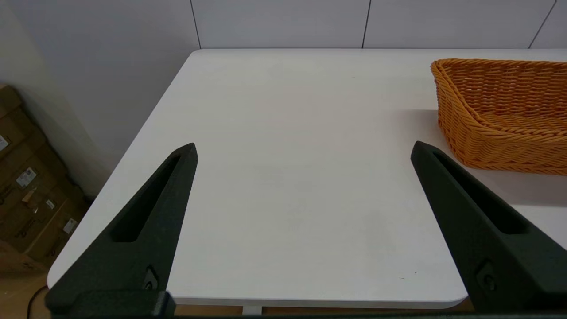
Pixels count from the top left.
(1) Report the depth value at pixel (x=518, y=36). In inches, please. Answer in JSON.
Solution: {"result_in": 27.0}
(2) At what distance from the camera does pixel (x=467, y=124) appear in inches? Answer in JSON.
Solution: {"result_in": 13.6}
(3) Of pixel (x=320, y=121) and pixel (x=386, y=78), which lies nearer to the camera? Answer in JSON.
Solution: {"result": "pixel (x=320, y=121)"}
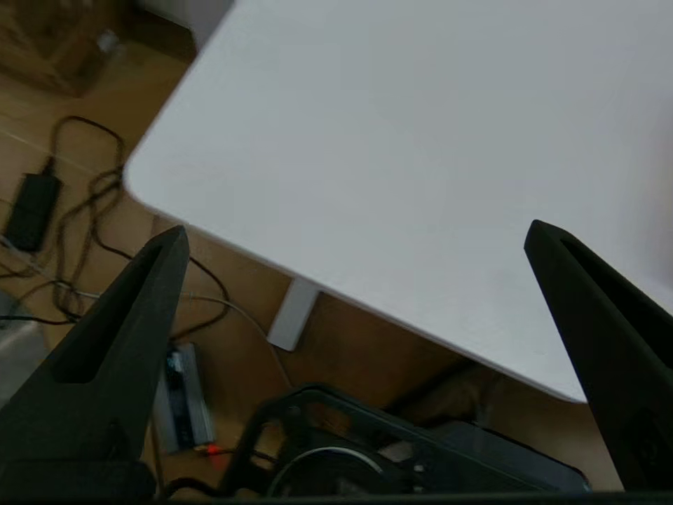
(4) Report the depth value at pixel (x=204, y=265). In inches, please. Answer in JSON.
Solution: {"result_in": 36.6}
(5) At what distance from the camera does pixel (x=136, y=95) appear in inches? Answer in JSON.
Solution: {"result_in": 41.9}
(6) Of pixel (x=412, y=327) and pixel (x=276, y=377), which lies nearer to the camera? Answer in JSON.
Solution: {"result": "pixel (x=412, y=327)"}
